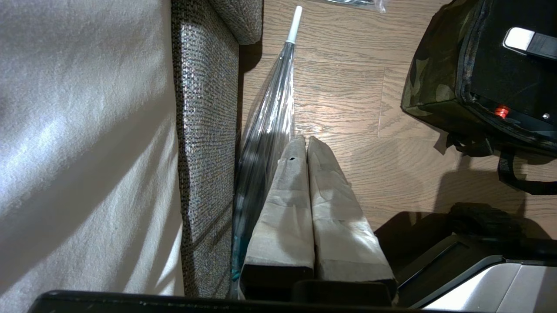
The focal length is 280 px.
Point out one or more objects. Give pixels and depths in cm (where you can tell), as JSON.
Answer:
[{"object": "clear folded umbrella", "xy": [265, 126]}, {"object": "grey sofa", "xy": [205, 130], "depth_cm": 27.3}]

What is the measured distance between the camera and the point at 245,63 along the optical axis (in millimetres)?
542

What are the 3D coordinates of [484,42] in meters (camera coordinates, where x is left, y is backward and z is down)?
(-0.283, -0.377, -0.160)

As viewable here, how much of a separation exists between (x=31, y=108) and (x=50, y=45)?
0.025m

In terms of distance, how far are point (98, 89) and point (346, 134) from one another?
18.68 inches

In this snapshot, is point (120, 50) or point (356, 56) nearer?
point (120, 50)

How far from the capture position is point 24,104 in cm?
9.7

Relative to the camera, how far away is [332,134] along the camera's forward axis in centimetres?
55.1

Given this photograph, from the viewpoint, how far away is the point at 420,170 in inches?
21.77

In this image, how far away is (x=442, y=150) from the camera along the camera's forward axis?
546 millimetres

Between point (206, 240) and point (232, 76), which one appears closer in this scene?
point (206, 240)

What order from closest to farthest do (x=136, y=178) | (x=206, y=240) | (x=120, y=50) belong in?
(x=120, y=50) → (x=136, y=178) → (x=206, y=240)

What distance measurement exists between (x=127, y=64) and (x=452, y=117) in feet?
1.525

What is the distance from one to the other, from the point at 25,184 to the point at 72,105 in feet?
0.121

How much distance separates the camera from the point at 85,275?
0.415 ft

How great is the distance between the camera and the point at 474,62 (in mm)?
374

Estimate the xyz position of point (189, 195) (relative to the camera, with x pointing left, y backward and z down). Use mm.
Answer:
(78, -258, 31)

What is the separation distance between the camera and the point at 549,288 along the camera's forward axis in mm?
310
